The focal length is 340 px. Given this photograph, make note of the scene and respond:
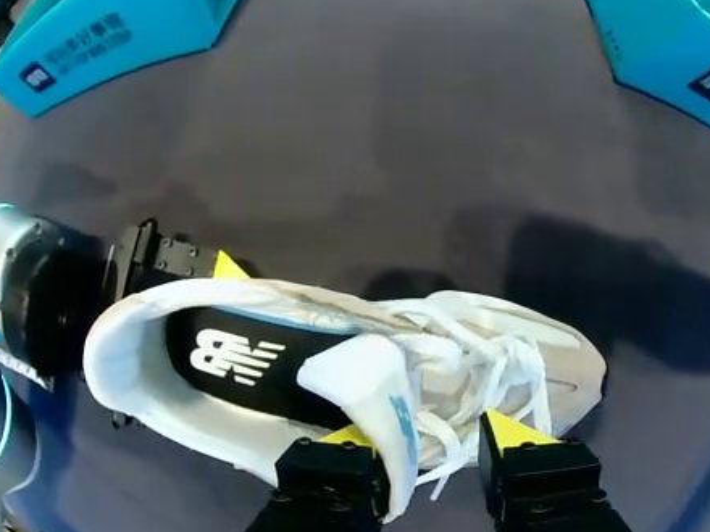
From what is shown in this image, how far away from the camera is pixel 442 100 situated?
9.51 inches

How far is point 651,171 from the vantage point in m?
0.222

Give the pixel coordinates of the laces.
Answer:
(459, 355)

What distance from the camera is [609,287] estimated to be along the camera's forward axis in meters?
0.213

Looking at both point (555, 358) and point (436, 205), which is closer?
point (555, 358)

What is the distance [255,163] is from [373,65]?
4.88 inches

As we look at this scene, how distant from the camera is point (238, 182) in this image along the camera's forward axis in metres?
0.243

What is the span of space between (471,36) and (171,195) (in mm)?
293

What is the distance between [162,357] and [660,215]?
411 mm

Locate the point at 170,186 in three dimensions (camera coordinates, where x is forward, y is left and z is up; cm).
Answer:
(24.8, 15.7, 6.6)

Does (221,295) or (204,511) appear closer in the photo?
(221,295)

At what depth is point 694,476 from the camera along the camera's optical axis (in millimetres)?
171

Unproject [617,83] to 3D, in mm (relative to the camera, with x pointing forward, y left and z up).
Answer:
(237, -254, 202)

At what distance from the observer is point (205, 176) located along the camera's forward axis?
24.6 cm

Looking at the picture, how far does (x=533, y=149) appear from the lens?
232 mm

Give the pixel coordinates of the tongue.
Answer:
(380, 403)

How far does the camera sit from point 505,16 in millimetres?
253

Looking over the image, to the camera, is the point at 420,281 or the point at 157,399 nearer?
the point at 157,399

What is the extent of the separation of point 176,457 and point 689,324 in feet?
1.566

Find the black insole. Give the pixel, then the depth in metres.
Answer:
(244, 361), 0.184 metres
